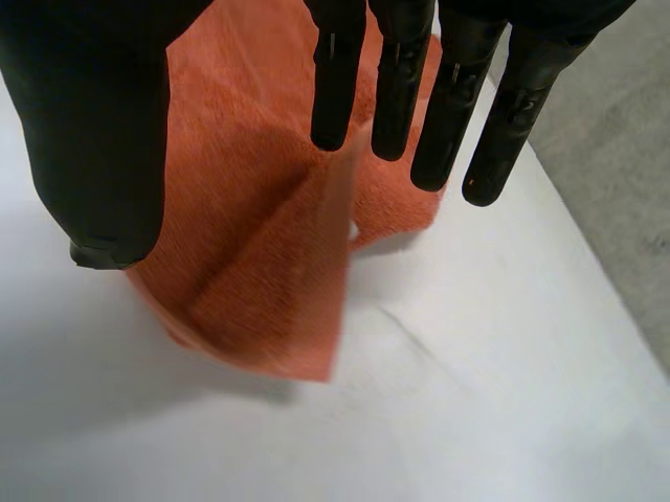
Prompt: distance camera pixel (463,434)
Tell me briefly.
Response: From where the picture was taken, pixel (463,434) is about 8.5 inches away.

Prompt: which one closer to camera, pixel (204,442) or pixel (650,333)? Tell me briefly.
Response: Measured from the camera, the closer of pixel (204,442) and pixel (650,333) is pixel (204,442).

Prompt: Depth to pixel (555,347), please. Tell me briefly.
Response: Looking through the camera, pixel (555,347) is about 13.4 inches away.

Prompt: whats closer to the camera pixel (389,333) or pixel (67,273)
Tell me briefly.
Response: Of pixel (389,333) and pixel (67,273), the shallower in depth is pixel (67,273).

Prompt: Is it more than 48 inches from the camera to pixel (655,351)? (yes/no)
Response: no

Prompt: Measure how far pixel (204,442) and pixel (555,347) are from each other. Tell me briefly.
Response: Going straight from pixel (204,442) to pixel (555,347) covers 12.1 inches.

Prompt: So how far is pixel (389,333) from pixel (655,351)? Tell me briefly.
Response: In the real scene, pixel (389,333) and pixel (655,351) are separated by 21.0 inches, point to point.

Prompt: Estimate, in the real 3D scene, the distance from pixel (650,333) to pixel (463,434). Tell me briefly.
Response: Going straight from pixel (650,333) to pixel (463,434) covers 19.6 inches.

